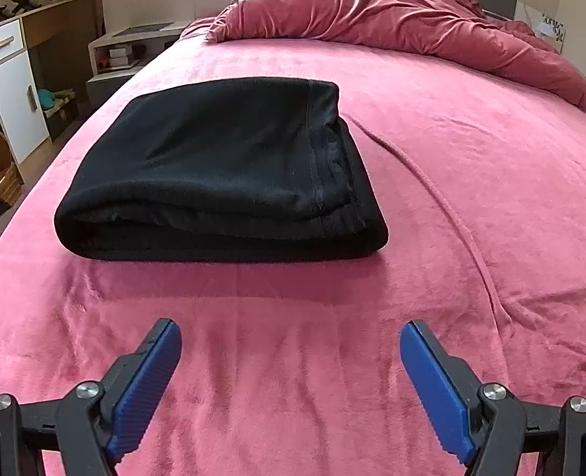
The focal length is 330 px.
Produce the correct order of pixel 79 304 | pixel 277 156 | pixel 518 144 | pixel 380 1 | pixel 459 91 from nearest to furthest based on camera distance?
1. pixel 79 304
2. pixel 277 156
3. pixel 518 144
4. pixel 459 91
5. pixel 380 1

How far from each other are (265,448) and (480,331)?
0.202 metres

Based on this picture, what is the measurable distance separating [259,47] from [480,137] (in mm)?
661

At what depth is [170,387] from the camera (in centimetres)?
21.1

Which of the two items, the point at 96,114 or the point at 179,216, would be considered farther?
the point at 96,114

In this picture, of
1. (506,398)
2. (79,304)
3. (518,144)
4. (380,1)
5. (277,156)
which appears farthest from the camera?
(380,1)

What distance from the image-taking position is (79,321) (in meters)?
0.238

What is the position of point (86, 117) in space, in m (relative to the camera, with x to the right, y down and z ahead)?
(-1.241, -0.722, 1.616)

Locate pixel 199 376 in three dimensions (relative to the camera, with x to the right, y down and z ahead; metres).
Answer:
(-0.068, 0.101, 0.219)

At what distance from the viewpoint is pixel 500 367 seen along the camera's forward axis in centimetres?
22.4

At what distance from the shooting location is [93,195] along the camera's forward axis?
0.237m

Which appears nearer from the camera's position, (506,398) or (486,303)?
(506,398)

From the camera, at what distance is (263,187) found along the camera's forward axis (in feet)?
0.896

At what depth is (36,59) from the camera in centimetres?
136.0

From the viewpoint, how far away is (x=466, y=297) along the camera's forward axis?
0.269 m

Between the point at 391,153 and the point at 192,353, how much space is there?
13.75 inches

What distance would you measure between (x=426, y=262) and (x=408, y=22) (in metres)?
0.996

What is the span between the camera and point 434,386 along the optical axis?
0.082 metres

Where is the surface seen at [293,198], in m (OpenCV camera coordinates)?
(0.001, -0.031, 0.263)

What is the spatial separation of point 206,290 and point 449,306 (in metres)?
0.211

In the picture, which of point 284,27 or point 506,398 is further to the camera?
point 284,27

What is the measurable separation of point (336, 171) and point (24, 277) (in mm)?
334

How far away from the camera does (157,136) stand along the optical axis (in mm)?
308
